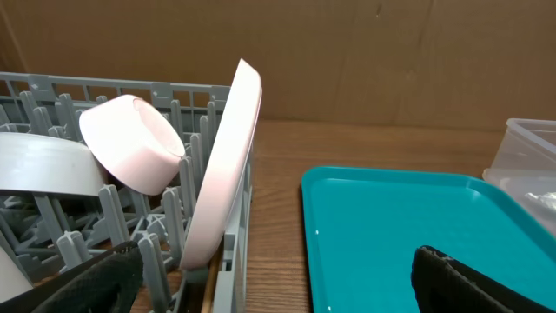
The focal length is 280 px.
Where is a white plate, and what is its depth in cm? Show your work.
Pixel: (236, 129)
Opposite edges: (197, 266), (254, 70)
Span in the image = sqrt((254 - 197)**2 + (266 - 70)**2) = 204 px
Real span ~ 13.9 cm
Depth = focal length * real span / span in the image = 280 * 13.9 / 204 = 19.1 cm
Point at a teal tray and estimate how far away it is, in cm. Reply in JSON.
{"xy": [379, 212], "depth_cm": 37.3}
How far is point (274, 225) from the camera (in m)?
0.34
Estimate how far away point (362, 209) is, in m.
0.38
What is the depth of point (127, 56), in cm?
53.9
